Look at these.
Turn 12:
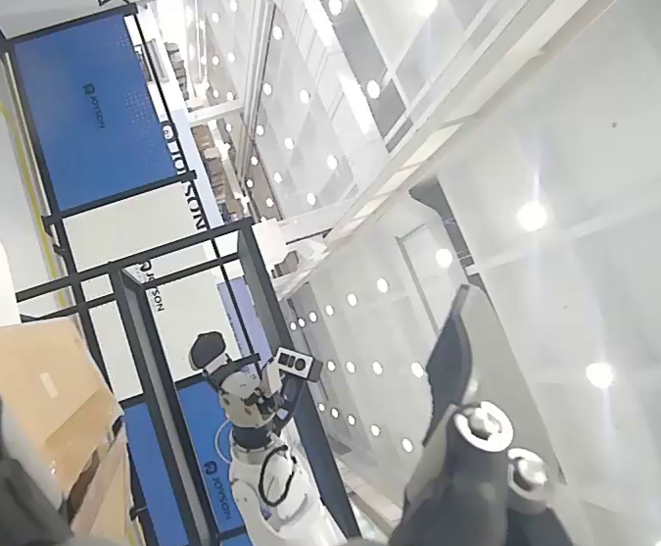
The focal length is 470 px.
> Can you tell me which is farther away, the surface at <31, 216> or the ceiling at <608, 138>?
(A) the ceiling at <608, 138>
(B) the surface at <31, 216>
A
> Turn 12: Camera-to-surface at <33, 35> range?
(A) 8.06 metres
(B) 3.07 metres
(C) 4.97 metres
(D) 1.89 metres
B
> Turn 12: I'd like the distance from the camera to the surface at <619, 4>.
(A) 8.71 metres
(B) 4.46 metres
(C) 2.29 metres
B
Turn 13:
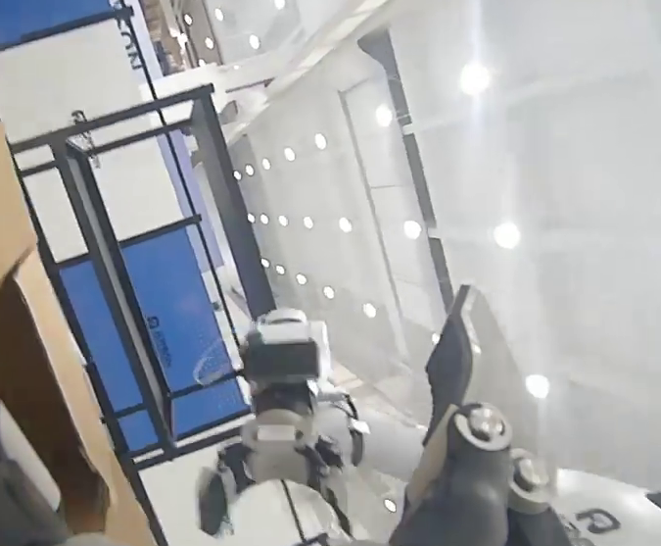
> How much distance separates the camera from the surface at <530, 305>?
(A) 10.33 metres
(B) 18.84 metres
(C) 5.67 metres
C
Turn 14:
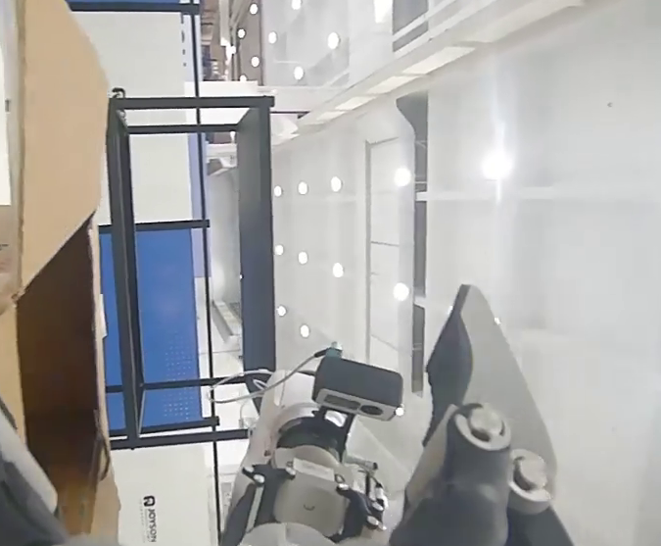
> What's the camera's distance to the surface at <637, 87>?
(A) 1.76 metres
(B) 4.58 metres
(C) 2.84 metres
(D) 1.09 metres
B
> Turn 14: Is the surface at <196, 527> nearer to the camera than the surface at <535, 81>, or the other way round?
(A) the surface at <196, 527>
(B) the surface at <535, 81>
A
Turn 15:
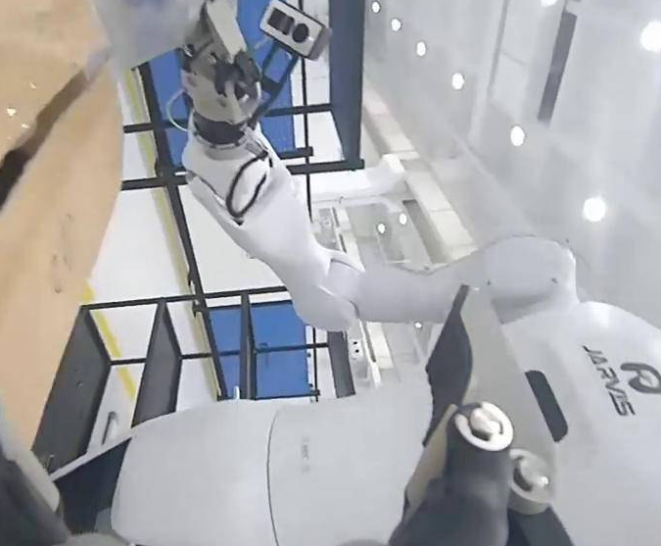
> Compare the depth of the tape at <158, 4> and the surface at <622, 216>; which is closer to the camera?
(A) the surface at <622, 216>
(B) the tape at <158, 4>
B
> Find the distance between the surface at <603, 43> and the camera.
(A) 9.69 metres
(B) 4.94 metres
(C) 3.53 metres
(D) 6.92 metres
B
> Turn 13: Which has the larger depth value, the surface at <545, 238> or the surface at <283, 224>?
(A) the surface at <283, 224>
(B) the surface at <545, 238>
A
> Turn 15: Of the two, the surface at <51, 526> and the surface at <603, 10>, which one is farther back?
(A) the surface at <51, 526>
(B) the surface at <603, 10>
B
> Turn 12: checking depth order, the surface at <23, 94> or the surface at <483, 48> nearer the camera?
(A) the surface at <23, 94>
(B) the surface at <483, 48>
A
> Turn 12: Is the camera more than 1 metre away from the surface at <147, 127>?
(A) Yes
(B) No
A
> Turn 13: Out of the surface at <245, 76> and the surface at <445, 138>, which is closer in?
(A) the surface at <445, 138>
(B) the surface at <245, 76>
A
